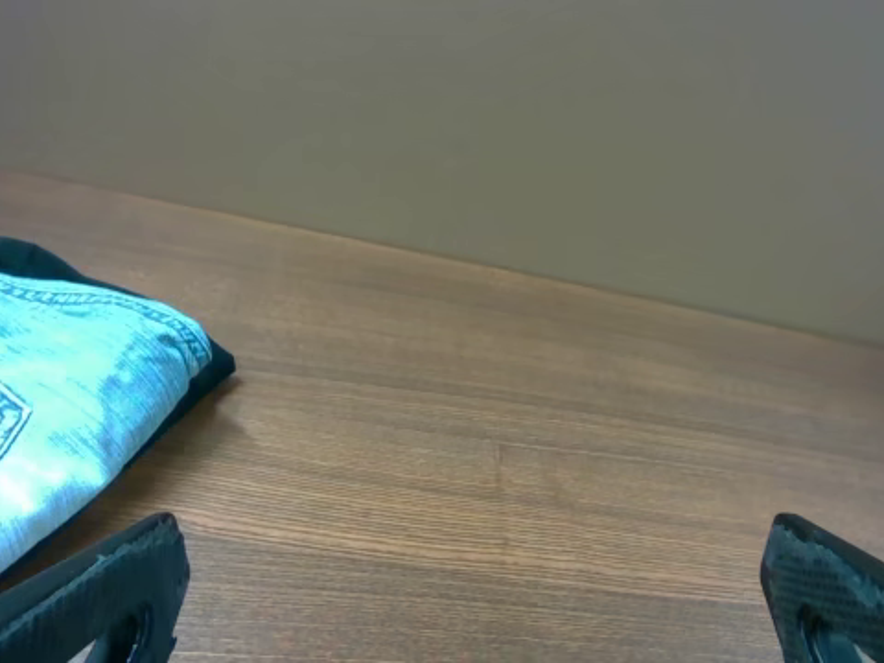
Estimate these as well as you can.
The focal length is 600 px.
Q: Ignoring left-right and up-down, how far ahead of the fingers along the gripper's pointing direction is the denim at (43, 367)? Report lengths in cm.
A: Approximately 16.9 centimetres.
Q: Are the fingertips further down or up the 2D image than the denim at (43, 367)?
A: In the 2D image, the fingertips appear further down.
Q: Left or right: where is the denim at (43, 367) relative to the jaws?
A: That's left.
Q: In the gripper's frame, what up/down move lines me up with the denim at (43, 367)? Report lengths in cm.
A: It's 6.4 centimetres down in the gripper's frame.
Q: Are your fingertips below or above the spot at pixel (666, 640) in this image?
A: In the image, the fingertips are above the spot at pixel (666, 640).
